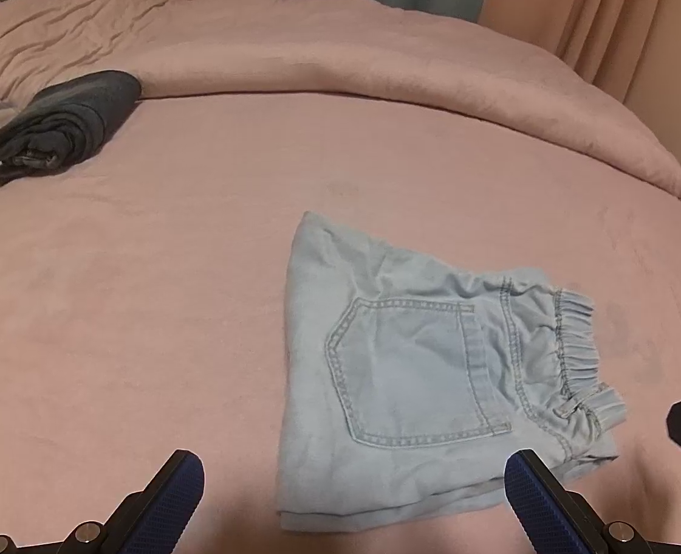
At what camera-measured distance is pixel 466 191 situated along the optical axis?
0.412 meters

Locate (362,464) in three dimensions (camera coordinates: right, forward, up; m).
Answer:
(0.011, 0.178, -0.097)

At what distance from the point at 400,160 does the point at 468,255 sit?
0.170 meters

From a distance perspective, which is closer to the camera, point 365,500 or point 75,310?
point 365,500

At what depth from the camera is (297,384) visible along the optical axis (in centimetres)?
20.8

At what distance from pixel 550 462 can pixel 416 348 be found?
0.114m

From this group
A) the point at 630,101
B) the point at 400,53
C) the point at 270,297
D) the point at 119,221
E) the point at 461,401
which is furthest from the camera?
the point at 630,101

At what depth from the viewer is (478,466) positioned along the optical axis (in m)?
0.182

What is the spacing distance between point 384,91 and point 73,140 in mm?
476

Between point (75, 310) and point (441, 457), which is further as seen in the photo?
point (75, 310)

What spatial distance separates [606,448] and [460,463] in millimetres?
123

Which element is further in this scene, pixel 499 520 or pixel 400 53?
pixel 400 53

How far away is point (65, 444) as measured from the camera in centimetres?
17.0

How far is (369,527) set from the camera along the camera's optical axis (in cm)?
15.9

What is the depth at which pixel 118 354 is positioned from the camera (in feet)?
0.716

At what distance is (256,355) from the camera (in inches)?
8.98

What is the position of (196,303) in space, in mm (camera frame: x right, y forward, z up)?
(-102, 254, -16)

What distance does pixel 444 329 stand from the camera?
0.245 metres

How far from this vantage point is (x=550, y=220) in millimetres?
402

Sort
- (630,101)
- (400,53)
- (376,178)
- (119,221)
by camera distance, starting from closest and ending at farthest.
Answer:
(119,221), (376,178), (400,53), (630,101)

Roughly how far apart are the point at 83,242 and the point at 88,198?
0.273 ft

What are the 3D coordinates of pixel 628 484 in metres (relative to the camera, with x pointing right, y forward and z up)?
(0.211, 0.182, -0.139)

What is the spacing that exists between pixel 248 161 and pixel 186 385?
10.94 inches
